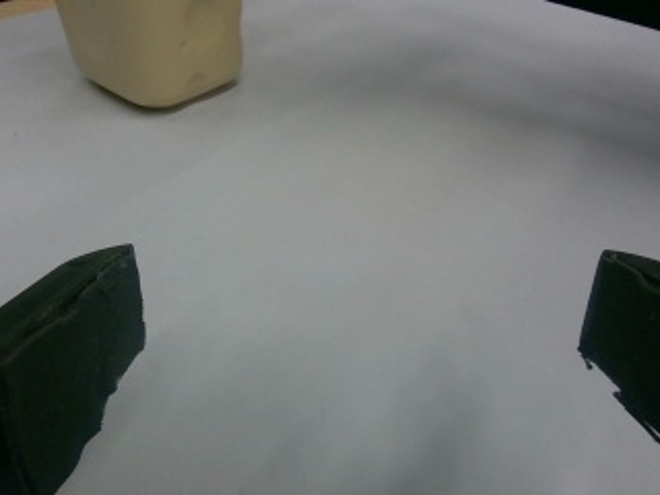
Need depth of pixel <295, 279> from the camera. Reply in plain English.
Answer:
18.3 cm from the camera.
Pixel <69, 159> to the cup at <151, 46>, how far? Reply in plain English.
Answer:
7.2 cm or so.
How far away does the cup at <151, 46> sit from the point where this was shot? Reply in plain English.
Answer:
Approximately 22.8 cm.
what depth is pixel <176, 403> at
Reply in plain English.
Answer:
14.0 cm from the camera.
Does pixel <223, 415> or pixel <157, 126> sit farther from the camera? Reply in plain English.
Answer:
Looks like pixel <157, 126>.
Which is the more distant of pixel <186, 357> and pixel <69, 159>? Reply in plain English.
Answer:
Probably pixel <69, 159>.
